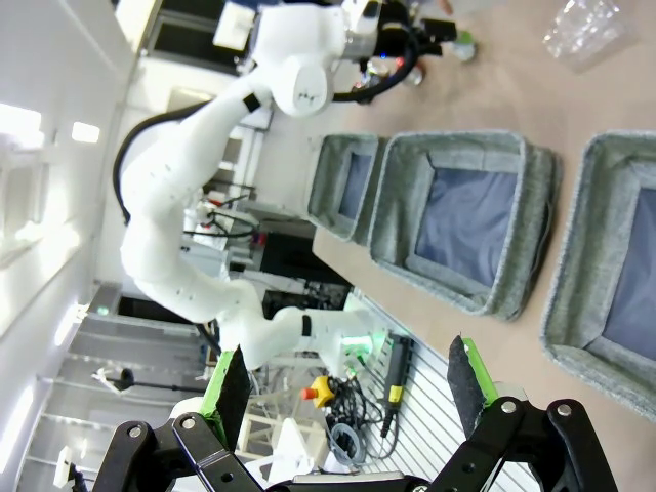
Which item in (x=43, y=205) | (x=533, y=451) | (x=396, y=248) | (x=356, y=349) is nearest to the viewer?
(x=533, y=451)

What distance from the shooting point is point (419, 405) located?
2.534 feet

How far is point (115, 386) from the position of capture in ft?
5.947

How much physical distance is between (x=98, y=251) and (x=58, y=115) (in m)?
2.859

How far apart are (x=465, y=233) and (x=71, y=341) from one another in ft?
16.445

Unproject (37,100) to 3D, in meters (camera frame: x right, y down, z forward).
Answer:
(-2.420, -1.296, 2.285)

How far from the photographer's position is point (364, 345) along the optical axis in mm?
954

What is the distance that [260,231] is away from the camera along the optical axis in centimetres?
210.8

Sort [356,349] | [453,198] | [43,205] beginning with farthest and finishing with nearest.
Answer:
[43,205] > [356,349] > [453,198]

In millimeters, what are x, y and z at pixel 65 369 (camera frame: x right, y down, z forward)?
(-3073, 1353, 3538)

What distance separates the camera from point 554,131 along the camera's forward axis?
1.323 feet

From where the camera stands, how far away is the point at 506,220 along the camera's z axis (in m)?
0.462

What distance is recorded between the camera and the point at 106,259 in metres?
5.245

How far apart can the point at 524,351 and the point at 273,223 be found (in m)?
1.958

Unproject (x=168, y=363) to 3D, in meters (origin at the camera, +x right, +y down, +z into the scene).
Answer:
(-2.054, 1.422, 4.504)

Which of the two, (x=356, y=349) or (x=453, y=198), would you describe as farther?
(x=356, y=349)

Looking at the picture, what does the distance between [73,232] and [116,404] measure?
216.0 centimetres

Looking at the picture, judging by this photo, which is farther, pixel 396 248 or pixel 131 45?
pixel 131 45

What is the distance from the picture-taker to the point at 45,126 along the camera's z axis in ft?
8.505

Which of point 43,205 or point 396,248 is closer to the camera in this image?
point 396,248

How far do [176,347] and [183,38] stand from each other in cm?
447.8

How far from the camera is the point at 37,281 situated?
2923 millimetres

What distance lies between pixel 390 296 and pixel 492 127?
1.172ft
